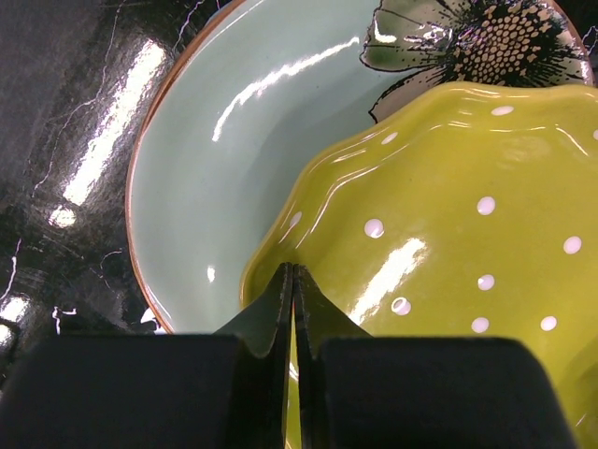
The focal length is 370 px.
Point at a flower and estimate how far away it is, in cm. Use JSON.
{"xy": [501, 42], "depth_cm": 13.5}
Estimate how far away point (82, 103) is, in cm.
15.2
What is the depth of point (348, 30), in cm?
12.6
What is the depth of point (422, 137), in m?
0.139
